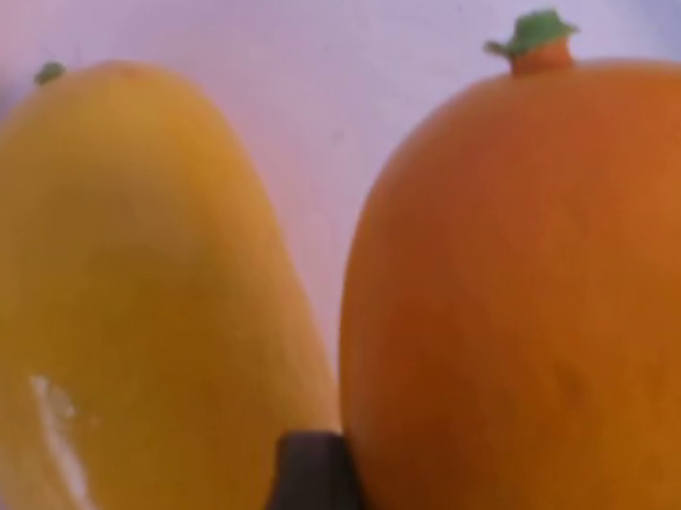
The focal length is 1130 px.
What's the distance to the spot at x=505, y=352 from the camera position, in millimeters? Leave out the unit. 90
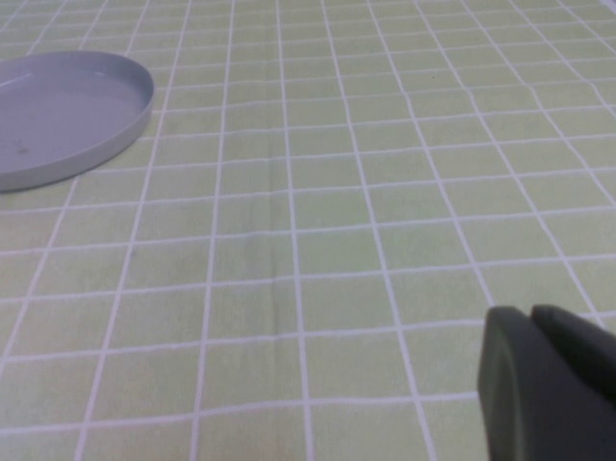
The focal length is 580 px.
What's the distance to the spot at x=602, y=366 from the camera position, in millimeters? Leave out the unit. 91
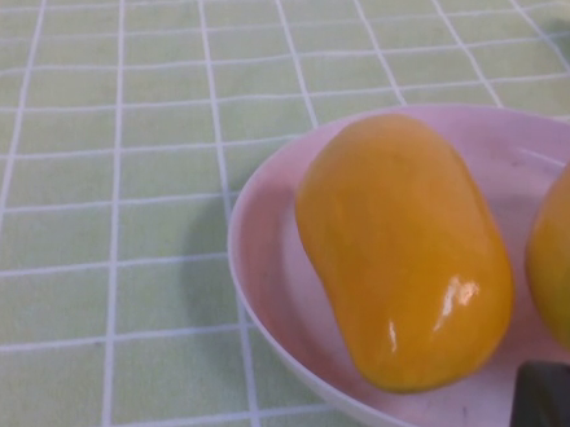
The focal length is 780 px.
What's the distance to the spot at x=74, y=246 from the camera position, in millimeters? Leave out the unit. 320
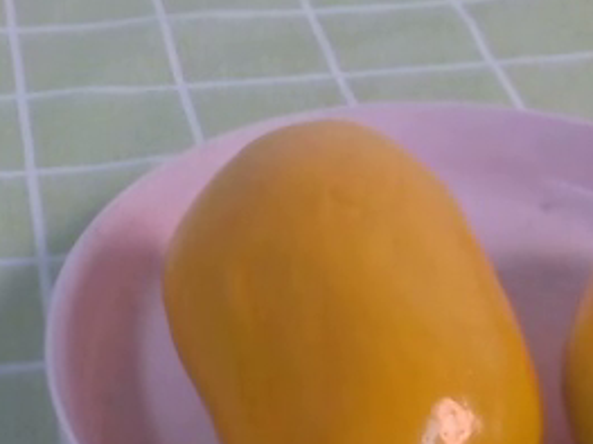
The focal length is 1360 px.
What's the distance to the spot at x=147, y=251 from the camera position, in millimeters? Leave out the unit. 330
